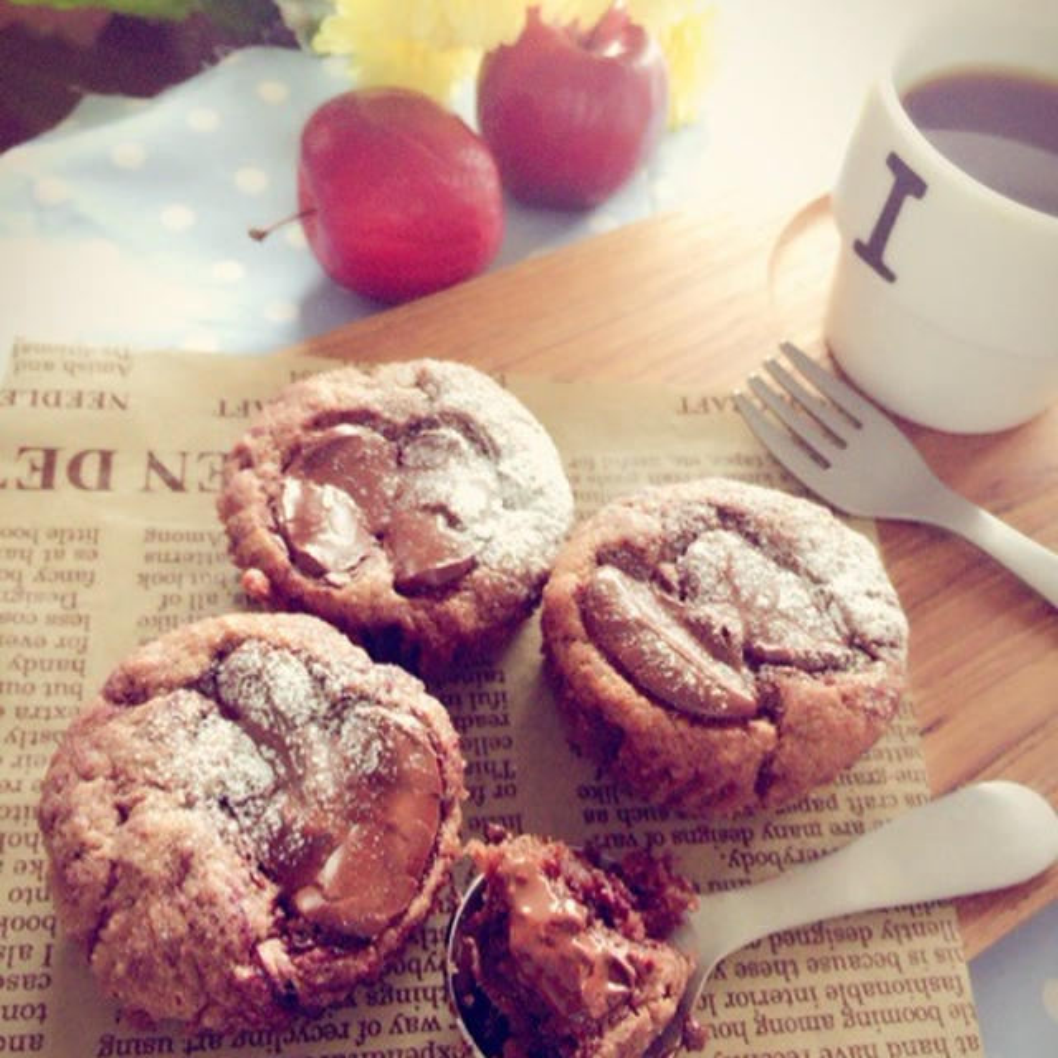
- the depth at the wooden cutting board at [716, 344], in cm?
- 38.7 centimeters from the camera.
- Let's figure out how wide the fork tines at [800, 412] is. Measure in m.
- Somewhere near 0.019 meters.
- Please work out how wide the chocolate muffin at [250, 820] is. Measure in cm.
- My estimate is 6.5 centimeters.
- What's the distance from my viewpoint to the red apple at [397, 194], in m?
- It's about 0.372 meters away.
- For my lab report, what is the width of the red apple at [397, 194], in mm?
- Probably around 43 millimeters.
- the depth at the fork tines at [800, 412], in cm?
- I'd estimate 37.7 centimeters.
